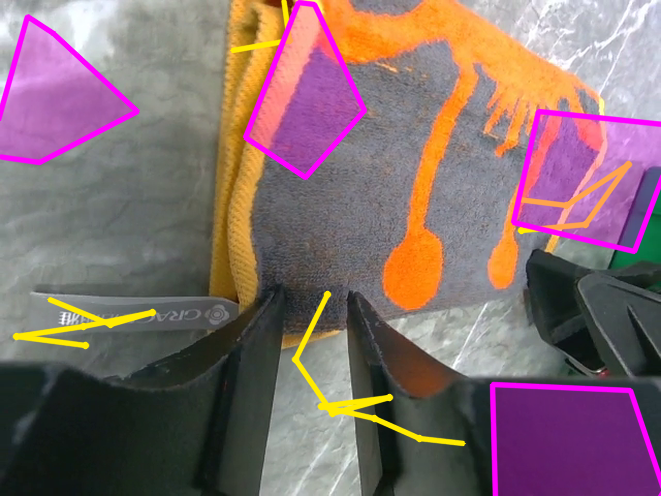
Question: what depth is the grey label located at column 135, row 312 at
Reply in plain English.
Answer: The grey label located at column 135, row 312 sits about 12.3 centimetres away.

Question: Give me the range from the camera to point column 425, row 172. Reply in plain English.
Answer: 16.6 centimetres.

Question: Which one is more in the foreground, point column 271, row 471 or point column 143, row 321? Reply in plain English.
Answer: Point column 143, row 321, I think.

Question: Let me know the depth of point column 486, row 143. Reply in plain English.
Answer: About 18.4 centimetres.

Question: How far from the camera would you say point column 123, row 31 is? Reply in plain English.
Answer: The depth is 10.1 centimetres.

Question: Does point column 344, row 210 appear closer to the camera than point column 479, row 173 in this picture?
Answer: Yes

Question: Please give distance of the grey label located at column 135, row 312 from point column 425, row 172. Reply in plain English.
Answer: 11.9 centimetres or so.

